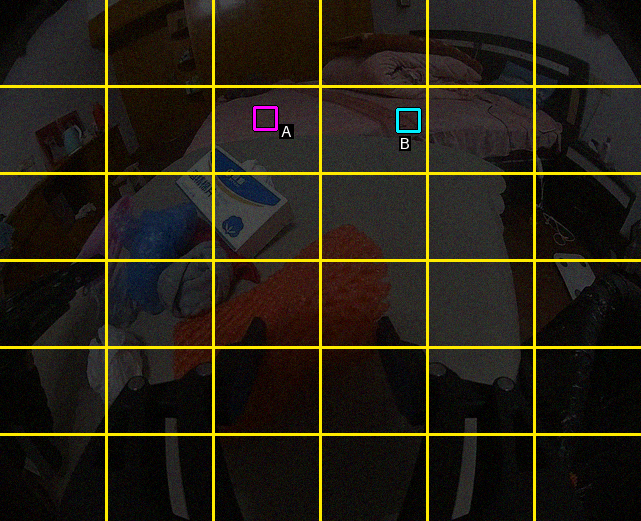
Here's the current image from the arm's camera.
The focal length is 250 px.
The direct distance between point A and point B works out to 483 millimetres.
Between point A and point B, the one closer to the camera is point B.
